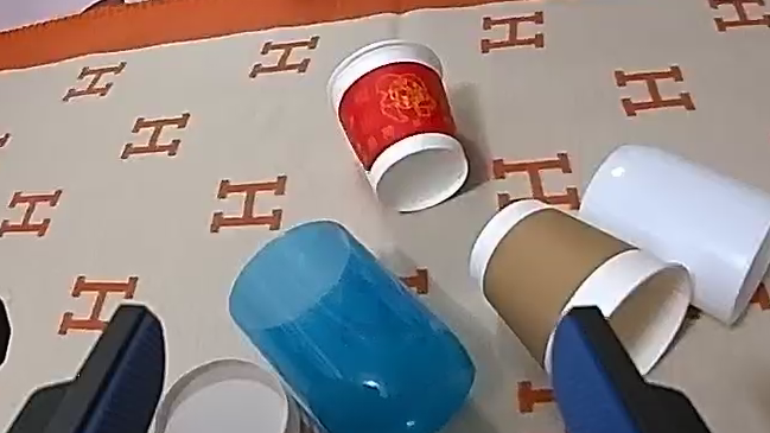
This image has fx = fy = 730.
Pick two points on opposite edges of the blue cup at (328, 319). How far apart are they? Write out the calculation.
Physical span ≈ 11.3 cm
Opposite edges: (259, 250), (438, 430)
Span in the image = √((438 − 259)² + (430 − 250)²) = 254 px
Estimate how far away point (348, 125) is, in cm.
40.9
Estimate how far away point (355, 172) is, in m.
0.44
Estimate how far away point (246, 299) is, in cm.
31.8
